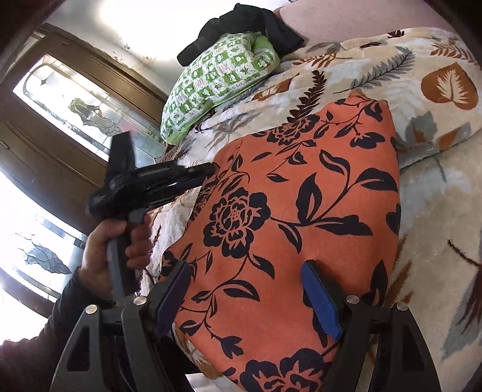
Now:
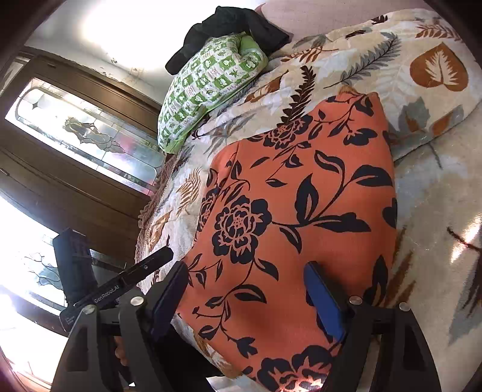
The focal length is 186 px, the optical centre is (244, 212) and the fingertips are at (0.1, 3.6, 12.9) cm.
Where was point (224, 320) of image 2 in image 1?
[209, 316]
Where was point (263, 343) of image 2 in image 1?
[250, 343]
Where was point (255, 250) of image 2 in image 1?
[250, 245]
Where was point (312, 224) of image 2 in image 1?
[314, 224]
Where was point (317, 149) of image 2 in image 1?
[323, 148]
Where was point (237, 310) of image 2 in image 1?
[225, 307]
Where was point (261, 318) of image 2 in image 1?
[250, 316]
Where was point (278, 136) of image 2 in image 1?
[283, 133]
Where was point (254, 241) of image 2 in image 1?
[250, 236]
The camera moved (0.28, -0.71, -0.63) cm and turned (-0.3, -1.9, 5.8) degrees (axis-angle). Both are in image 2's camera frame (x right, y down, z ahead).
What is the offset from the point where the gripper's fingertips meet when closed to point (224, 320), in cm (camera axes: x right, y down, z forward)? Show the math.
Match in image 1: (209, 316)
Lens distortion: too large to triangulate
Depth by eye ≈ 14.8 cm
Right of the camera ≈ -1.8 cm
Down from the camera ≈ 9.7 cm
From the fingertips = (right, down, depth) − fingertips = (-1.8, 9.7, 14.8) − (0.1, 3.6, 12.9) = (-1.9, 6.1, 1.9) cm
Between the fingers? no
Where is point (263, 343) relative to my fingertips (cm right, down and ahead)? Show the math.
Match in image 1: (250, 343)
Lens distortion: too large to triangulate
Depth by eye ≈ 11.0 cm
Right of the camera ≈ 1.4 cm
Down from the camera ≈ 9.4 cm
From the fingertips = (right, down, depth) − fingertips = (1.4, 9.4, 11.0) − (0.1, 3.6, 12.9) = (1.3, 5.8, -1.9) cm
Between the fingers? no
